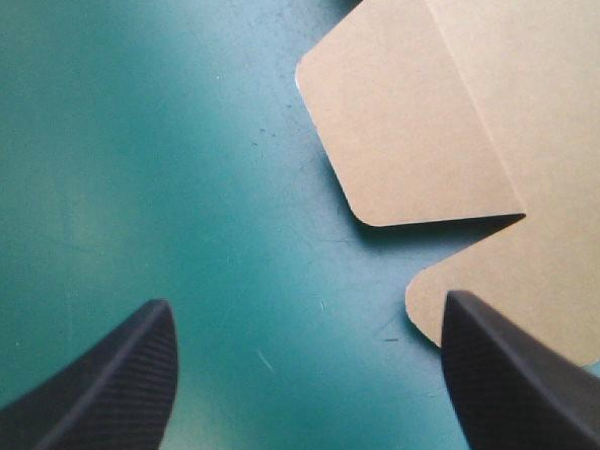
Can you tell how far point 286,59 is from the camera? Answer: 42 cm
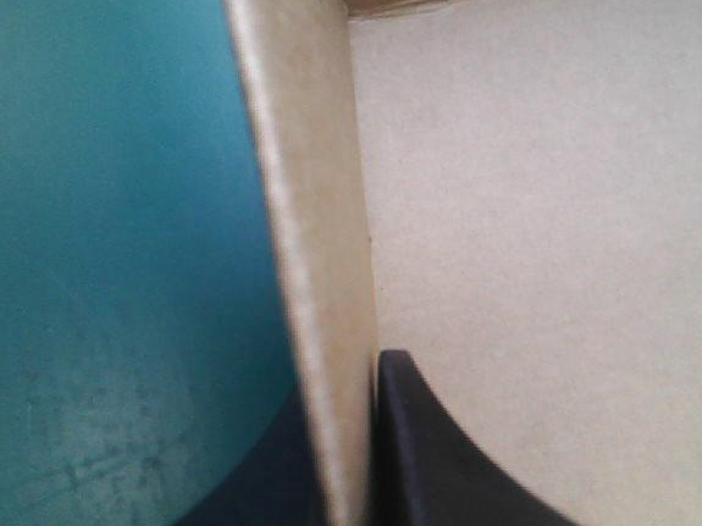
Can you tell how far point 200,121 is from the camera? Answer: 20 cm
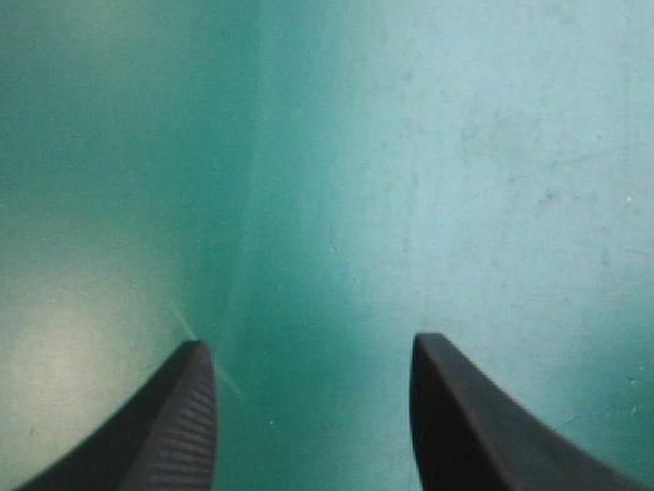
Can you tell how far point 171,484 is from the camera? Answer: 9 cm
